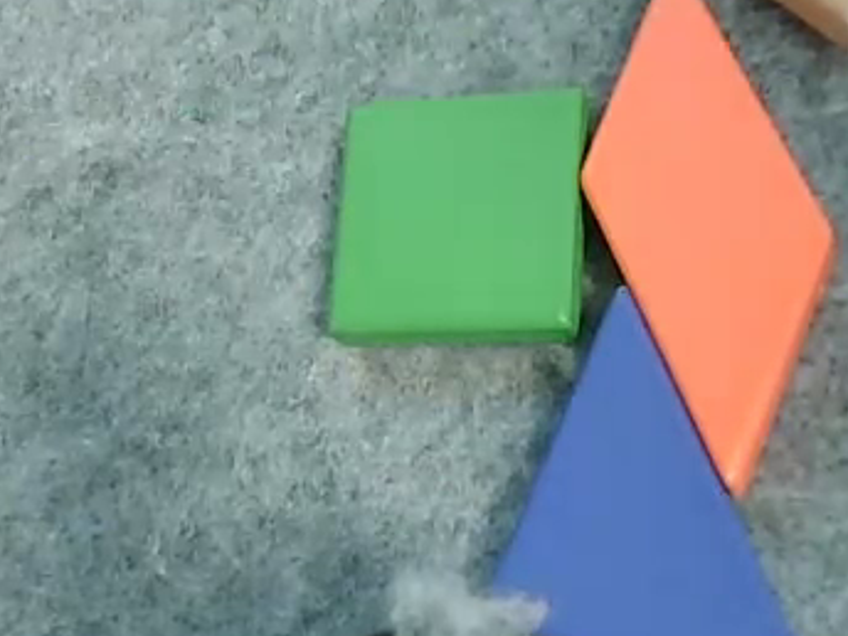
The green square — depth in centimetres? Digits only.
15.6

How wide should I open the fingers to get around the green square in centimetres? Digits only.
3.7

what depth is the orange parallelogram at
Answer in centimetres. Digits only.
14.3

